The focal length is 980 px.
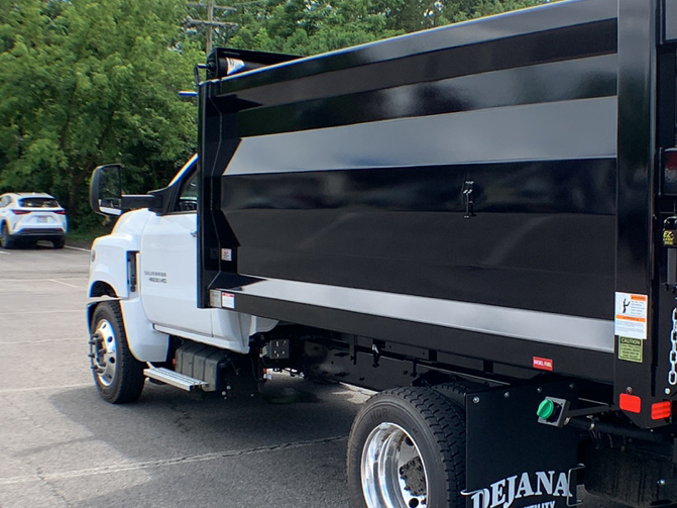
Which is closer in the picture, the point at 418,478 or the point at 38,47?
the point at 418,478

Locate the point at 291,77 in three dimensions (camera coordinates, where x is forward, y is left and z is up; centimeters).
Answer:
(572, 25, 100)

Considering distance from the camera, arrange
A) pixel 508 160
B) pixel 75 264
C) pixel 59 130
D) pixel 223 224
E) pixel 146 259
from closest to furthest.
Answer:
pixel 508 160 < pixel 223 224 < pixel 146 259 < pixel 75 264 < pixel 59 130

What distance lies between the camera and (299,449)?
7.14 m

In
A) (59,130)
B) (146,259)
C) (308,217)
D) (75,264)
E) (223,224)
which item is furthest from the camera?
(59,130)

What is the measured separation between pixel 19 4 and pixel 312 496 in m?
34.5

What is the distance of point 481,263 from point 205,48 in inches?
1539

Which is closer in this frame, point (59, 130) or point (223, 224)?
point (223, 224)

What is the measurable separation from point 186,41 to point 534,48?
37.4 meters

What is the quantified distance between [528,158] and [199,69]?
3843mm

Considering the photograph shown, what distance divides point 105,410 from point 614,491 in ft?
18.0

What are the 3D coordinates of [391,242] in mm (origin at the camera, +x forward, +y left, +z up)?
(4929, -272, 55)

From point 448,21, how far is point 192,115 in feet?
92.0

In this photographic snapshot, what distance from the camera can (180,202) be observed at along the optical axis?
769cm

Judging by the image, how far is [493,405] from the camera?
430 cm

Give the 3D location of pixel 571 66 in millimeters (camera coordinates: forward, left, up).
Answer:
(3864, -930, 752)

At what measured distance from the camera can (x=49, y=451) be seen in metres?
7.28

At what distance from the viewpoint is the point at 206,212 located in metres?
6.83

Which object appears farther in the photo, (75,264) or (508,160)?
(75,264)

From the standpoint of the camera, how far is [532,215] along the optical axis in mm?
4039

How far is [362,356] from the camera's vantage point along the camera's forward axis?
18.3 feet

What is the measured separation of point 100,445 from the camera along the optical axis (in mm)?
7421

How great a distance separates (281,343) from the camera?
257 inches
